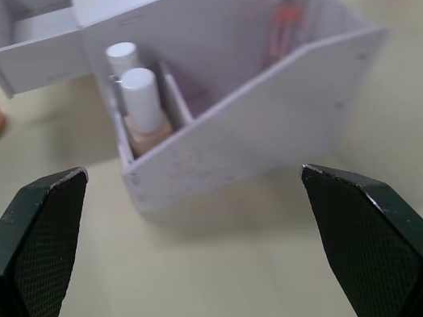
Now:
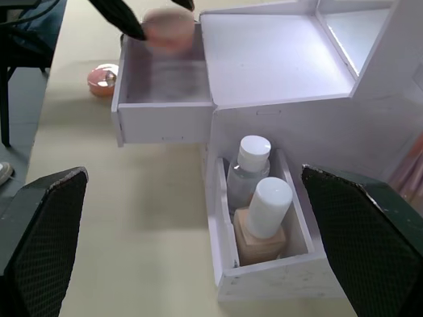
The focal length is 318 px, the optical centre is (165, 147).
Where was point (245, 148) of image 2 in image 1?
[112, 54]
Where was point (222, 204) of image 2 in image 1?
[115, 120]
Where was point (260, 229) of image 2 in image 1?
[139, 121]
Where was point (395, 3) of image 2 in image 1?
out of view
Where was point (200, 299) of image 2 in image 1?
[122, 216]
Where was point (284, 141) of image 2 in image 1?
[161, 50]
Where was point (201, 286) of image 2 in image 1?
[121, 205]
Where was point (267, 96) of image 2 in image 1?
[128, 7]
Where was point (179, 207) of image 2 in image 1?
[91, 145]
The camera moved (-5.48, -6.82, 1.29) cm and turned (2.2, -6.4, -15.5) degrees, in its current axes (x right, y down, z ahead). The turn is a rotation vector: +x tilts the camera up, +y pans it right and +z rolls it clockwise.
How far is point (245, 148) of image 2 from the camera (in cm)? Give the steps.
In image 1: (112, 54)
Lens distortion: small
Without the rotation = (112, 54) rotated by (-2.2, 6.4, 15.5) degrees = (172, 62)
Shift in y = 62 - 148 = -86 px
Pixels from centre = 62 - 147 = -85 px
Depth = (focal length · move down - pixels from centre · move ahead) / shift = (318 · (-6.82) - (-85) · 1.29) / (-86) = (-2168.76 - (-109.65)) / (-86) = -2059.11 / (-86) = 23.9 cm
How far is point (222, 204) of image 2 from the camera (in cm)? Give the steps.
In image 1: (115, 120)
Lens distortion: small
Without the rotation = (115, 120) rotated by (-2.2, 6.4, 15.5) degrees = (158, 125)
Shift in y = 125 - 204 = -79 px
Pixels from centre = 125 - 147 = -22 px
Depth = (focal length · move down - pixels from centre · move ahead) / shift = (318 · (-6.82) - (-22) · 1.29) / (-79) = (-2168.76 - (-28.38)) / (-79) = -2140.38 / (-79) = 27.1 cm
